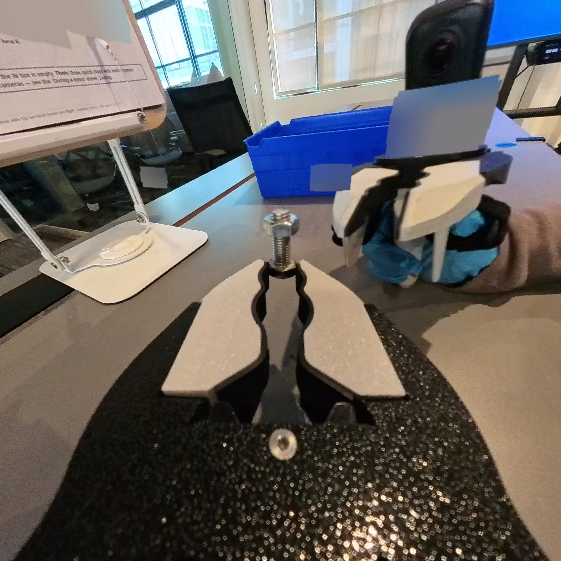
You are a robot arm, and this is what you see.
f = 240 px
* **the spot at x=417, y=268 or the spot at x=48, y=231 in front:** The spot at x=417, y=268.
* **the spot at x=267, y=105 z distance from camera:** 385.9 centimeters.
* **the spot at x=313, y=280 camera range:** 10.9 centimeters.
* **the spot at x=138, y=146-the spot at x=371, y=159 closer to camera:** The spot at x=371, y=159.
